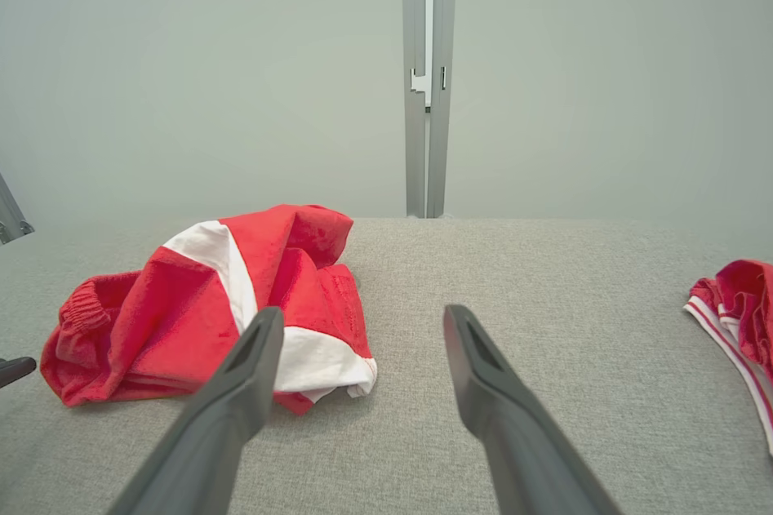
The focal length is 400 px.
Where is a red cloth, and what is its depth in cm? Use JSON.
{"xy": [155, 321], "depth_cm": 27.3}
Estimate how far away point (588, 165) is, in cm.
69.5
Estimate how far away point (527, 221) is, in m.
0.481
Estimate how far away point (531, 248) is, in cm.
41.1
